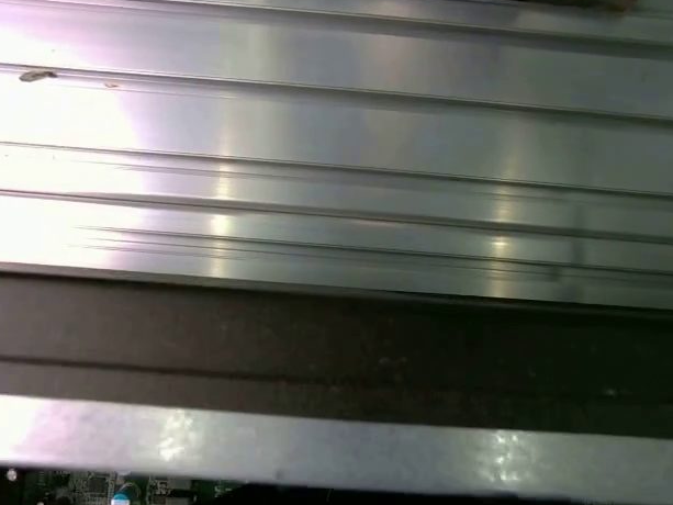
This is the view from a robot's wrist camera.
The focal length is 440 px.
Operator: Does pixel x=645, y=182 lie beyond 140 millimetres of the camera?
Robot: yes
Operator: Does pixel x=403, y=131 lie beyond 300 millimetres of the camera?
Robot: no
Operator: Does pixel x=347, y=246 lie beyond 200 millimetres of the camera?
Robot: yes
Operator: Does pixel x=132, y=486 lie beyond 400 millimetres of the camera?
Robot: no
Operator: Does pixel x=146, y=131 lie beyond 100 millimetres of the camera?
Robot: yes
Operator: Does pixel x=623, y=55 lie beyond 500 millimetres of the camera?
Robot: no
